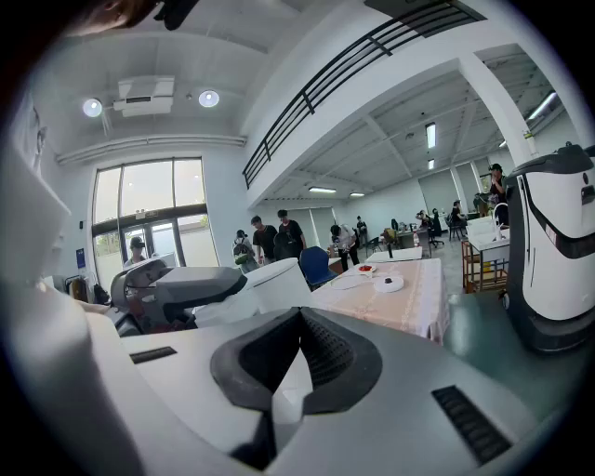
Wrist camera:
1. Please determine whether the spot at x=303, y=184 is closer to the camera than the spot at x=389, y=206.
Yes.
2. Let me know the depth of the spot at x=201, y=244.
12 feet.
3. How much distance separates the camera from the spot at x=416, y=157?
11 feet.
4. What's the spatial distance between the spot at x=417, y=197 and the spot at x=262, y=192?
19 feet.
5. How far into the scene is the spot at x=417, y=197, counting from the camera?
14 feet.
